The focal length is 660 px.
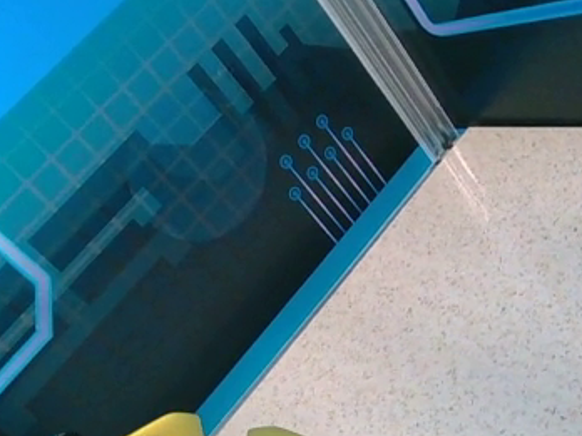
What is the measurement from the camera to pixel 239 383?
31.46 inches

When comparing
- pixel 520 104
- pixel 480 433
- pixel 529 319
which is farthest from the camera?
pixel 520 104

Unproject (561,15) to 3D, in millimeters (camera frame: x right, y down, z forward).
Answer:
(263, -199, 670)

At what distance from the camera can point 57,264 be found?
702mm

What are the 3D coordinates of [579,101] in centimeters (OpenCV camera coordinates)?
(31.0, -12.7, 74.0)

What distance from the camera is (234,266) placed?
0.82 metres

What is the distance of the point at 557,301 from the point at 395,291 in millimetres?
182

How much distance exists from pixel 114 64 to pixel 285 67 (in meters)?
0.22

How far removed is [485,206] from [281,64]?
0.974 ft

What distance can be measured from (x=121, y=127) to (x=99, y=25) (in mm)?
113

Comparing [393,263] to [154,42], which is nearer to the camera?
[154,42]

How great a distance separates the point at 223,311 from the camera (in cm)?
81.8

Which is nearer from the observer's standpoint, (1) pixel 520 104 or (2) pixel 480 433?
(2) pixel 480 433

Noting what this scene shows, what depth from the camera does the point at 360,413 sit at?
642mm

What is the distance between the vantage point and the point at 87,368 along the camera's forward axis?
0.73 meters

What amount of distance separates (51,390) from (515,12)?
64.8 cm

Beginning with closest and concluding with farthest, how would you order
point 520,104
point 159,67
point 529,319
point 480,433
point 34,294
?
point 480,433
point 529,319
point 34,294
point 159,67
point 520,104

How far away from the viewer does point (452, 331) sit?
2.136ft

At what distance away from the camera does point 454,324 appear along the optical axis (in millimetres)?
655

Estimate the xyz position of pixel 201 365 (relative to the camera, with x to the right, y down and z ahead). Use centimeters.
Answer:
(-11.3, 18.3, 81.1)

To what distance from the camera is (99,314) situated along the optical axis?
73.4 cm

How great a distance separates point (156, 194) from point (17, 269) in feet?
0.58
